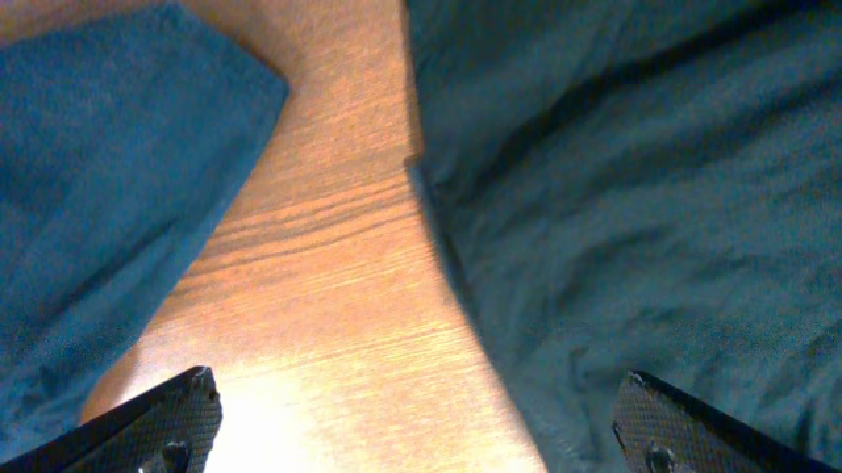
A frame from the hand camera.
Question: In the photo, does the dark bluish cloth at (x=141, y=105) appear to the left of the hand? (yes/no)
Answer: Yes.

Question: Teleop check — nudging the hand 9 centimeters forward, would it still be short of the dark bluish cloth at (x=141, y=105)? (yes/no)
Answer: Yes.

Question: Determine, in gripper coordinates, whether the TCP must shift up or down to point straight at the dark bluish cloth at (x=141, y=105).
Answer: Up.

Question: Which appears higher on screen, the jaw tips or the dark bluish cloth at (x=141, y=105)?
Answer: The dark bluish cloth at (x=141, y=105).

